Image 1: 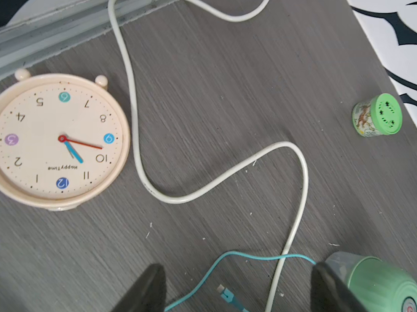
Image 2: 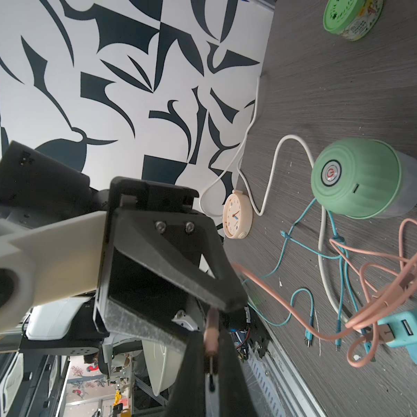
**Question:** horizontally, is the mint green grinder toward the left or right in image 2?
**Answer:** Right.

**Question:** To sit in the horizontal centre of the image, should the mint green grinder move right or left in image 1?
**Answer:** Left.

